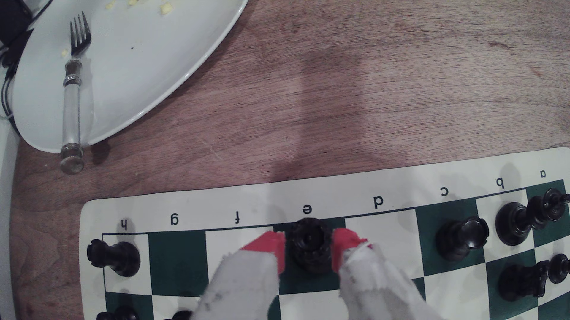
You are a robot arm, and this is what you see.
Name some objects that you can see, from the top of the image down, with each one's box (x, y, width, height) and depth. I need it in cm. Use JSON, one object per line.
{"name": "white plate", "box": [12, 0, 235, 153], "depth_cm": 22.8}
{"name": "silver fork", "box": [60, 12, 31, 163], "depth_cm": 17.7}
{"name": "green and white chessboard", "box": [80, 148, 490, 172], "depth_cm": 19.0}

